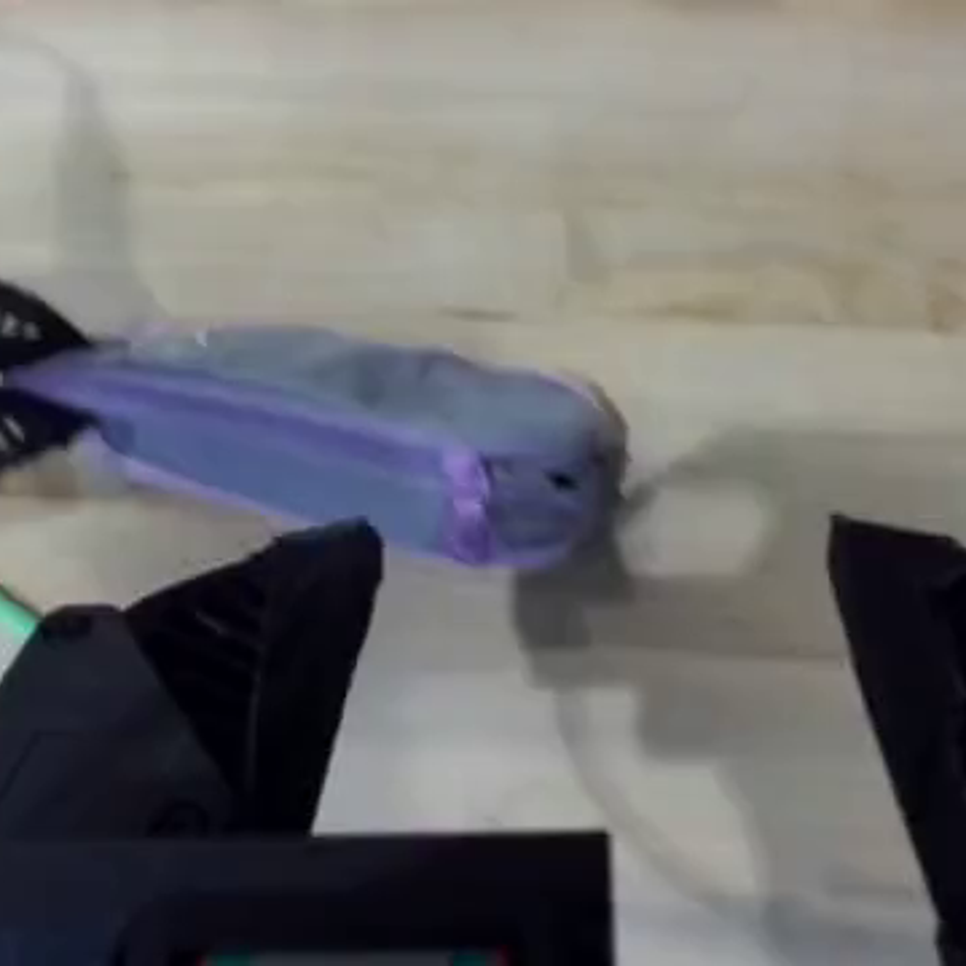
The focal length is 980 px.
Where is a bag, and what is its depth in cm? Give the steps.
Position in the image: (304, 425)
Endpoints: (295, 517), (339, 334)
Size in pixels = sqrt((339 - 295)^2 + (517 - 334)^2) = 188 px
True size ≈ 6.7 cm
Depth = focal length * true size / size in pixels = 980 * 6.7 / 188 = 34.9 cm
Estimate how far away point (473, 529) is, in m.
0.315
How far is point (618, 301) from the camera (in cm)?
40.8
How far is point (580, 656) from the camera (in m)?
0.400
